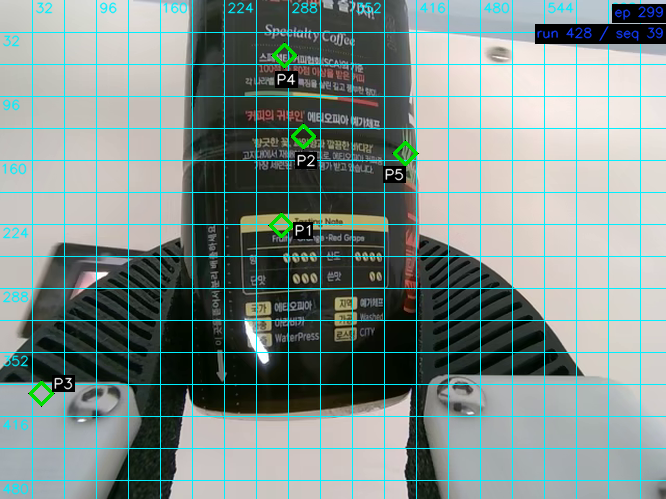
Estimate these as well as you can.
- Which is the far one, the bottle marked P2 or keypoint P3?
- The bottle marked P2 sits farther back.
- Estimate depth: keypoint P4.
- About 8.8cm from the camera.
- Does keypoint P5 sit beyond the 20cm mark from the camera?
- no
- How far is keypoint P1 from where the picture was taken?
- I'd say 8.5cm.
